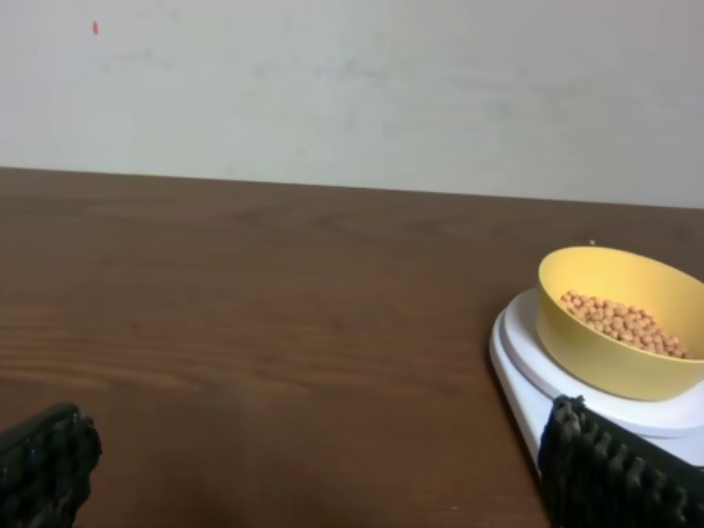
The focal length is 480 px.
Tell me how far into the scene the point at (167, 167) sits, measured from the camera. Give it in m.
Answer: 0.580
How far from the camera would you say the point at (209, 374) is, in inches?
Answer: 12.4
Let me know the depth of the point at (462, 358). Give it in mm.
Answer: 362
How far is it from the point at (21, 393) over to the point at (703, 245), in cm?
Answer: 70.2
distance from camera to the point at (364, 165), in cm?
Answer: 60.8
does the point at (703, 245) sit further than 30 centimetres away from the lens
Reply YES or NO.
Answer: YES
